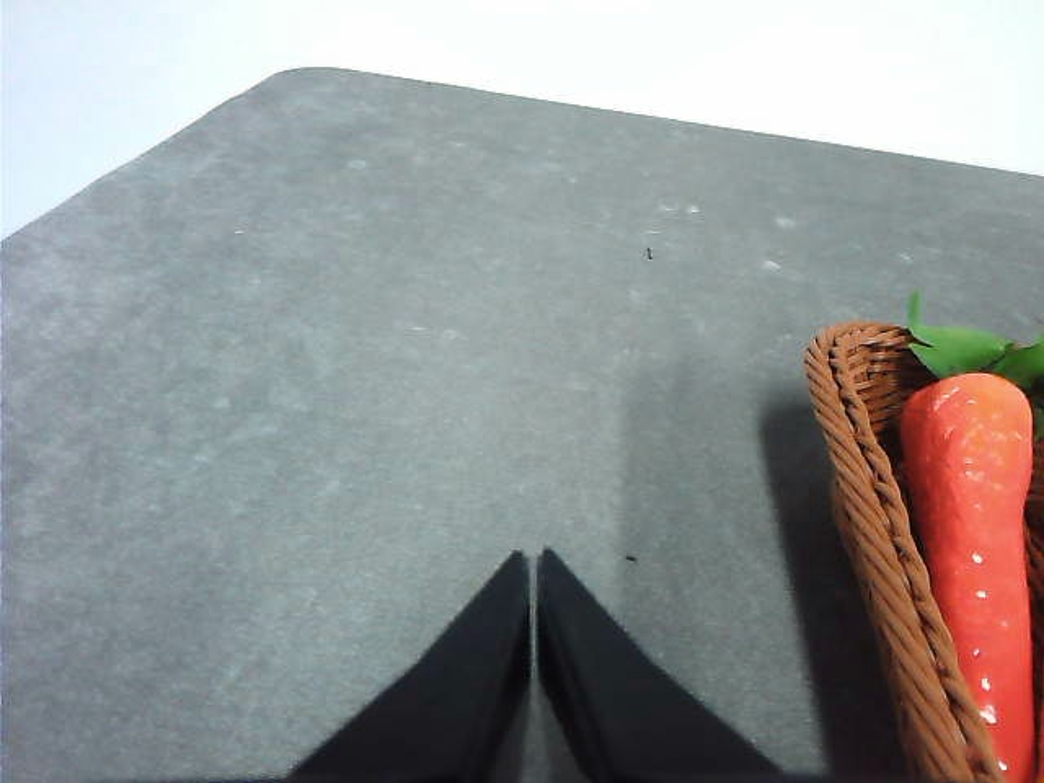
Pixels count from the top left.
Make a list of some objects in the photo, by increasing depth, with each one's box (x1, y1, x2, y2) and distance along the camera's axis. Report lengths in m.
- red toy carrot: [900, 295, 1044, 783], 0.248 m
- brown wicker basket: [806, 321, 1044, 781], 0.288 m

